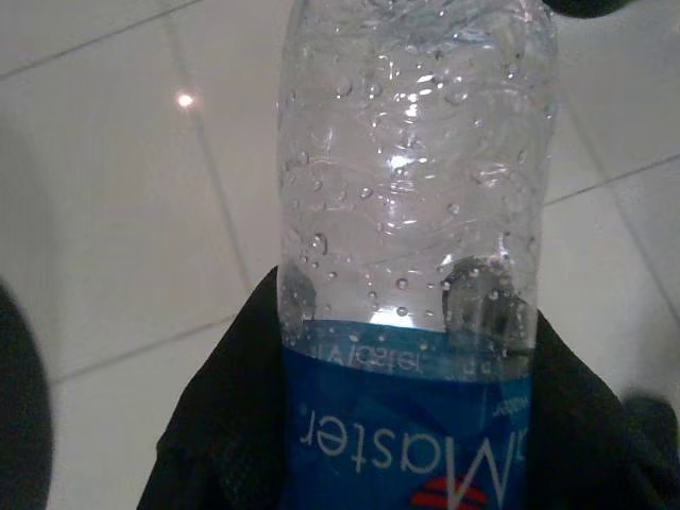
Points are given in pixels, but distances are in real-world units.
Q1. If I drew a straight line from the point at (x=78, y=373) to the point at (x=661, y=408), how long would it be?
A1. Around 83.2 cm

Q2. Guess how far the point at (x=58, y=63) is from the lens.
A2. Around 83.2 cm

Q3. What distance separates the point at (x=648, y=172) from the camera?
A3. Around 62.7 cm

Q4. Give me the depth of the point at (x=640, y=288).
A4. Around 60.0 cm

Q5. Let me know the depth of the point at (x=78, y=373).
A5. Around 65.4 cm

